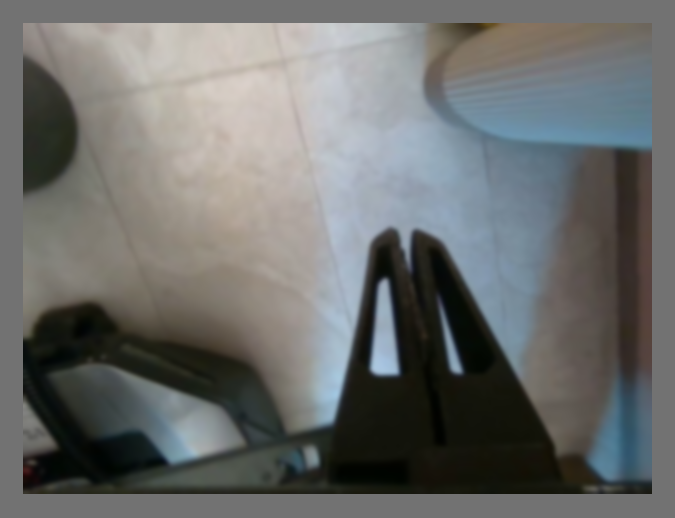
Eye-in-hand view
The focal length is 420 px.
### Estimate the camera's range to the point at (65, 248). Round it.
68 centimetres

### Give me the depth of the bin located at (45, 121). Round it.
54 centimetres

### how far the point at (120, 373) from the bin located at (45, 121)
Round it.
32 centimetres

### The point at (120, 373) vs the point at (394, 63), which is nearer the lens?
The point at (120, 373)

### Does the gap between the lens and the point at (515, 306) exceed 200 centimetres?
No

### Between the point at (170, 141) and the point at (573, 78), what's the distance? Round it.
55 centimetres

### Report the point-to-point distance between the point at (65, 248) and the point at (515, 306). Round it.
79 centimetres

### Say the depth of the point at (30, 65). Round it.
57 centimetres

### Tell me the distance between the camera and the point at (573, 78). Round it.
33 centimetres

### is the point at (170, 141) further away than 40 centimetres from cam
Yes

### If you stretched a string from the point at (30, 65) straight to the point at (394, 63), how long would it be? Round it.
49 centimetres

